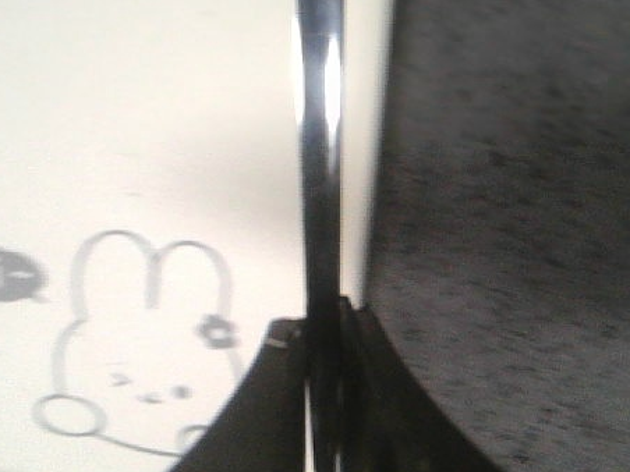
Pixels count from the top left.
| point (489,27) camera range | 7.4 in |
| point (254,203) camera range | 8.1 in |
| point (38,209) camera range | 8.4 in |
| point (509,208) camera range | 7.8 in |
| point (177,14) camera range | 7.7 in |
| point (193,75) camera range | 7.9 in |
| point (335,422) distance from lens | 4.7 in |
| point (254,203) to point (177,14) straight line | 2.4 in |
